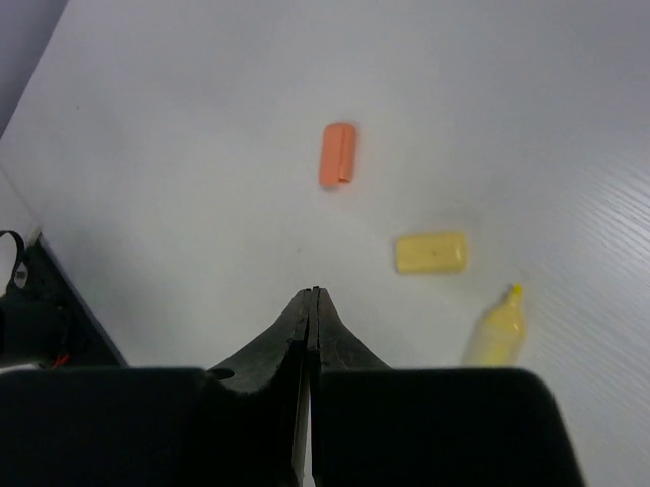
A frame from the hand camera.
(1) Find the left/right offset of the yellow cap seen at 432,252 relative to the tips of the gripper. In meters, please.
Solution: 0.068 meters right.
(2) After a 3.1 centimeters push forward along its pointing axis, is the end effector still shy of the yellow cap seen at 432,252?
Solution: Yes.
